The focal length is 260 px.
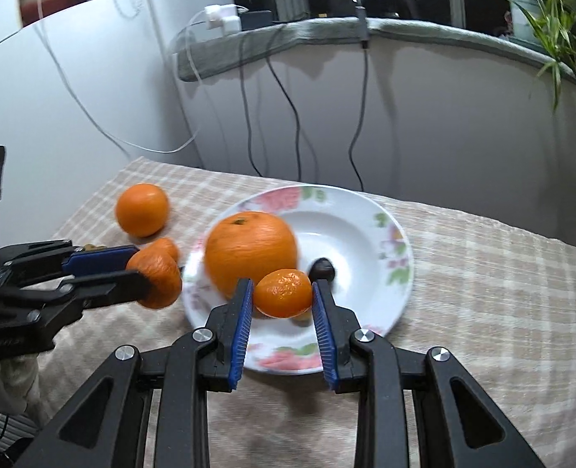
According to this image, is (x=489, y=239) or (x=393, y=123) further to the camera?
(x=393, y=123)

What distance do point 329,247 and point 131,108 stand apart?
0.51m

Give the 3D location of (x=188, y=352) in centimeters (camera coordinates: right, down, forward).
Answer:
(-3.0, 3.7, 7.0)

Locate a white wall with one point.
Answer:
(48, 104)

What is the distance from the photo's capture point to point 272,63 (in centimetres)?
38.5

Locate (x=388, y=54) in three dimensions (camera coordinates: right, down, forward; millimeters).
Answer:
(153, -263, 293)

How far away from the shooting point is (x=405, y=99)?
332 mm

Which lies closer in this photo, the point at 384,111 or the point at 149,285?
the point at 149,285

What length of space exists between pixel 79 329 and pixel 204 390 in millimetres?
243

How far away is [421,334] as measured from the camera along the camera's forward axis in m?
0.16

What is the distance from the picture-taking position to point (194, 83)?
0.48 m

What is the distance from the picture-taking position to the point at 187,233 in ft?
0.93

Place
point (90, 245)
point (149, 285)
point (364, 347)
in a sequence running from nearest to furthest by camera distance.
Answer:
1. point (364, 347)
2. point (149, 285)
3. point (90, 245)

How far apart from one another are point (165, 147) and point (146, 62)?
0.724 ft

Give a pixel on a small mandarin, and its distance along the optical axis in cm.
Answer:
(284,294), 11.5 cm

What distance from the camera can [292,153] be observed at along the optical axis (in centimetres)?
51.6

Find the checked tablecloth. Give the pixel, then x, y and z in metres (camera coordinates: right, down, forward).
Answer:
[487,292], at (0.174, 0.053, 0.171)

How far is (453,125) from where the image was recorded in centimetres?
31.9

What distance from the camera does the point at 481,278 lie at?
0.18 m

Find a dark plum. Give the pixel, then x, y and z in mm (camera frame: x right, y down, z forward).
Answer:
(322, 269), at (26, 27, 193)

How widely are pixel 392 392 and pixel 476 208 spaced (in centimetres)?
47.5
